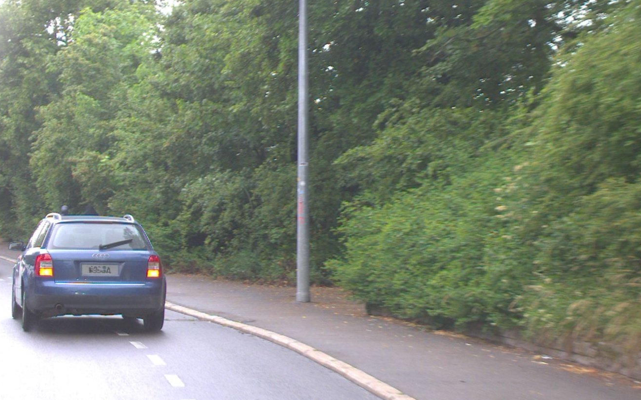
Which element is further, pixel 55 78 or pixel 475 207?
pixel 55 78

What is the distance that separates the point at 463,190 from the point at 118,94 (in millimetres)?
26558

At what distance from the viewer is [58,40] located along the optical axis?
170ft

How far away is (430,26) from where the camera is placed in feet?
95.8

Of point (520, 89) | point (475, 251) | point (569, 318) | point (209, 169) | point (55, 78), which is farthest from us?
point (55, 78)

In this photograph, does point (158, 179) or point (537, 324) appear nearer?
point (537, 324)

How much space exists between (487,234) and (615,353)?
3.99m

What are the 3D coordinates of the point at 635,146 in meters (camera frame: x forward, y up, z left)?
(14.78, 0.47, -2.76)

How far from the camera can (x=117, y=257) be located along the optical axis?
1932 cm

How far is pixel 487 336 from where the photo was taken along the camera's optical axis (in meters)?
18.7

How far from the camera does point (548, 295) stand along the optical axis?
1644 centimetres

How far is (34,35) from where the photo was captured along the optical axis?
171ft

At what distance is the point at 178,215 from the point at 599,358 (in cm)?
2517

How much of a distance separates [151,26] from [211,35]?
44.8 ft

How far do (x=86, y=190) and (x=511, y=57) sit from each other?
25.3m

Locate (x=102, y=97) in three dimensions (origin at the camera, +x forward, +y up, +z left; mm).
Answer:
(43451, 2654, 5672)

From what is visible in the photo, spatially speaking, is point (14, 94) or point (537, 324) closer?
point (537, 324)

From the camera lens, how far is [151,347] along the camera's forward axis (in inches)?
717

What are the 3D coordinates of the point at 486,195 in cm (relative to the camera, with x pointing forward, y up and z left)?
(1954, 5, -193)

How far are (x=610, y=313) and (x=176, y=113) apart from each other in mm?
27372

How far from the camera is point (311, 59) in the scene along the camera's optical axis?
2755 centimetres

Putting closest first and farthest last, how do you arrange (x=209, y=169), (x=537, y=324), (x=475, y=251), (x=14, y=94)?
1. (x=537, y=324)
2. (x=475, y=251)
3. (x=209, y=169)
4. (x=14, y=94)

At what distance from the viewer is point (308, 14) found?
27.7 metres
